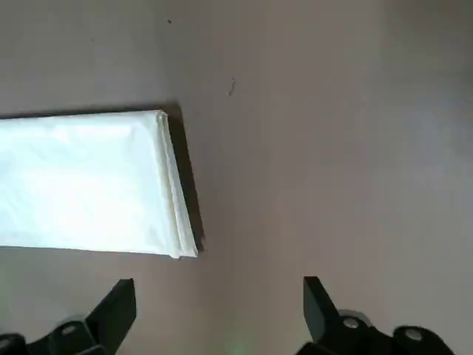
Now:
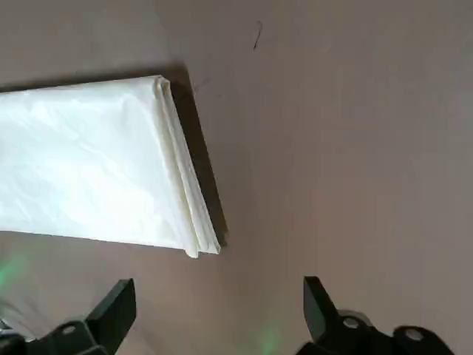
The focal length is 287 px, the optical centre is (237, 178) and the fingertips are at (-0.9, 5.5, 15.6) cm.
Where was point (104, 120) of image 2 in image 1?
[110, 144]
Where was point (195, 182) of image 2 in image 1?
[181, 196]
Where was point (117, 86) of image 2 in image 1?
[127, 117]
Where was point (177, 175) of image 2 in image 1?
[168, 190]
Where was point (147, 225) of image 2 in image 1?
[137, 234]
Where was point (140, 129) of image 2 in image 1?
[142, 151]
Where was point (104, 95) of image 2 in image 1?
[114, 123]
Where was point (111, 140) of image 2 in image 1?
[114, 160]
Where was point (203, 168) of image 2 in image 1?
[188, 185]
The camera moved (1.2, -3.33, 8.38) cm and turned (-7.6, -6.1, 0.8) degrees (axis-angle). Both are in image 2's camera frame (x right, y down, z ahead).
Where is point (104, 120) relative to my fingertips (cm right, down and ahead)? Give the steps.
Same point in image 1: (110, 144)
Lens distortion: small
Corrected for the turn = (110, 144) rotated by (7.6, 6.1, -0.8) degrees = (142, 108)
Shift in x = 142 - 104 = 38 px
Pixels from centre = 142 - 237 = -95 px
Depth = (focal length * move right - pixels from centre * move ahead) / shift = (287 * 1.2 - (-95) * 8.38) / 38 = (344.4 - (-796.1)) / 38 = 1140.5 / 38 = 30.0 cm
Right of the camera = (x - centre x) * depth / focal length = (104 - 237) * 30.0 / 287 = -13.9 cm
Down from the camera = (y - centre y) * depth / focal length = (120 - 178) * 30.0 / 287 = -6.1 cm
Offset = (right, down, depth) - fingertips = (-13.9, -6.1, 30.0) - (-0.9, 5.5, 15.6) = (-13.0, -11.6, 14.4) cm
Would the fingertips close on that exact spot? no
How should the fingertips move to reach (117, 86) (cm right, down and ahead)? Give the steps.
Same point in image 1: (127, 117)
Lens distortion: small
Corrected for the turn = (127, 117) rotated by (7.6, 6.1, -0.8) degrees = (156, 80)
Shift in x = 156 - 117 = 39 px
Pixels from centre = 156 - 237 = -81 px
Depth = (focal length * move right - pixels from centre * move ahead) / shift = (287 * 1.2 - (-81) * 8.38) / 39 = (344.4 - (-678.78)) / 39 = 1023.18 / 39 = 26.2 cm
Right of the camera = (x - centre x) * depth / focal length = (117 - 237) * 26.2 / 287 = -11.0 cm
Down from the camera = (y - centre y) * depth / focal length = (86 - 178) * 26.2 / 287 = -8.4 cm
Offset = (right, down, depth) - fingertips = (-11.0, -8.4, 26.2) - (-0.9, 5.5, 15.6) = (-10.1, -13.9, 10.6) cm
Would the fingertips close on that exact spot? no
